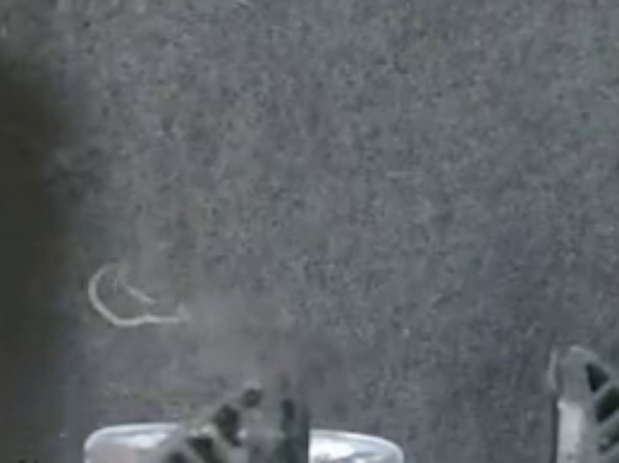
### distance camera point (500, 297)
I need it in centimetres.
16.6 cm or so.

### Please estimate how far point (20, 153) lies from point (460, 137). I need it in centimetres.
roughly 7.3 cm

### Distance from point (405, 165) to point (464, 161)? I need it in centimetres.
Around 1.0 cm, point to point.

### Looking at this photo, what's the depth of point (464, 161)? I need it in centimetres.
It's 17.2 cm away.

